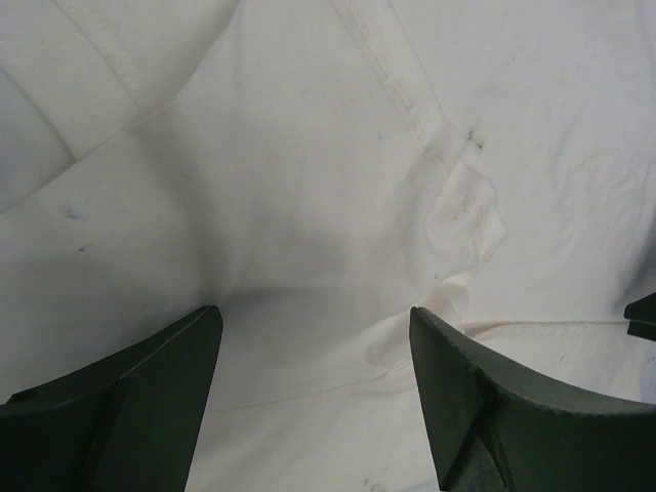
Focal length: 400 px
**By what amount is the point at (538, 360) deeper than the point at (271, 70)?
a) 17.6 cm
b) 12.4 cm**
a)

**Estimate depth: the point at (263, 423).
a) 6.0 cm
b) 10.3 cm
c) 17.7 cm**
c)

**the depth at the point at (138, 305)?
a) 13.4 cm
b) 9.3 cm**
a)

**Work out how far the point at (637, 376) is from the camera's viewpoint.
a) 10.5 cm
b) 22.4 cm
c) 101.7 cm
d) 47.7 cm**
d)

**Which is closest to the camera between the point at (547, 213) and the point at (229, 247)?
a) the point at (229, 247)
b) the point at (547, 213)**
a)

**Estimate, in the real 3D scene, the distance from the point at (547, 213) to the point at (271, 70).
a) 12.1 cm
b) 20.9 cm**
b)

**Work out how far the point at (637, 376) is from the point at (263, 423).
a) 50.3 cm
b) 81.6 cm**
a)

